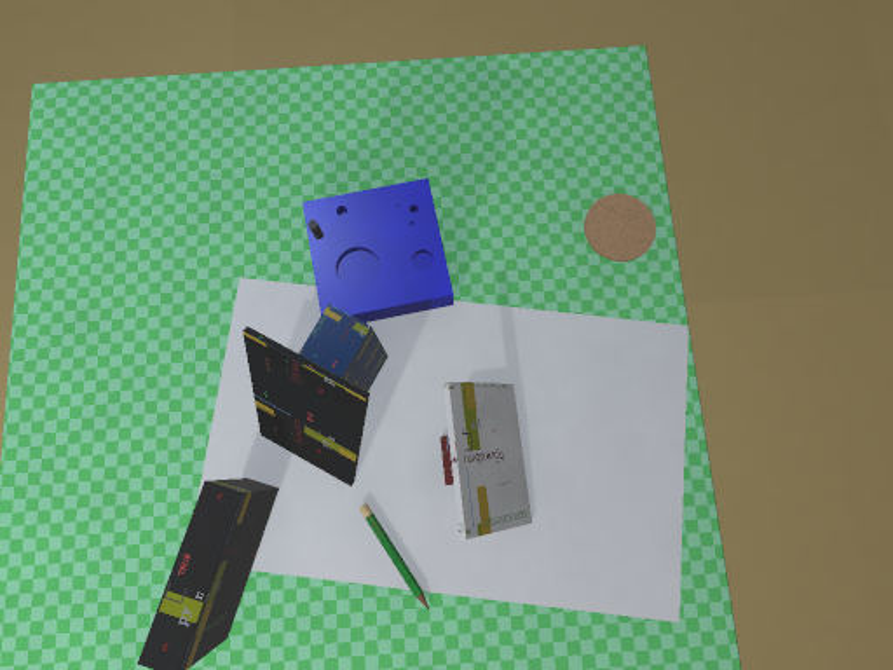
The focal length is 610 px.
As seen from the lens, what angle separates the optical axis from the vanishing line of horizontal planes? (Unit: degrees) 78 deg
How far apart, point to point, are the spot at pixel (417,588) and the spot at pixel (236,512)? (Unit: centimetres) 22.3 cm
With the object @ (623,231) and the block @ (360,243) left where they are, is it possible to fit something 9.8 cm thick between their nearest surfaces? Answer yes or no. yes
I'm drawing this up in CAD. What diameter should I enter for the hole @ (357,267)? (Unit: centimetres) 5.2 cm
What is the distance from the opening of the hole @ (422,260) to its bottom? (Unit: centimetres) 1.0 cm
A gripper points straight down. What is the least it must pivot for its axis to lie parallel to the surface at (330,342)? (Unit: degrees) 90 deg
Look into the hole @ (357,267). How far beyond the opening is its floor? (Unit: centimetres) 1.3 cm
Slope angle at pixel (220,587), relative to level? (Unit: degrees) 90 deg
